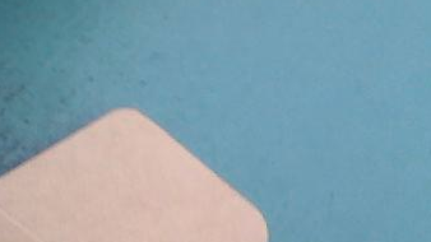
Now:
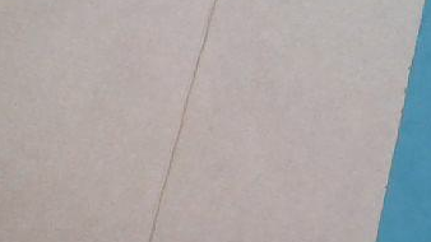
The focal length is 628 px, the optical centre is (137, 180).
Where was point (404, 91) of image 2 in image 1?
out of view
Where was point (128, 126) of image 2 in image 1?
out of view
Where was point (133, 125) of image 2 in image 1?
out of view
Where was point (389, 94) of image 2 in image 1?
out of view
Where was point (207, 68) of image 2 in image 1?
out of view
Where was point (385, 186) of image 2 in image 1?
out of view
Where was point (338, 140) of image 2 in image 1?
out of view
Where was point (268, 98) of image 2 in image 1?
out of view
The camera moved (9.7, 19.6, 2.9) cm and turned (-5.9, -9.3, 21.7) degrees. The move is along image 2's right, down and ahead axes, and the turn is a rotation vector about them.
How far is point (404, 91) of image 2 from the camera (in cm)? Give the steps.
In image 1: out of view, so can't triangulate
Depth ≈ 30.6 cm
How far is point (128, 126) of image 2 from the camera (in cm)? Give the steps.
In image 1: out of view, so can't triangulate
Depth ≈ 29.5 cm
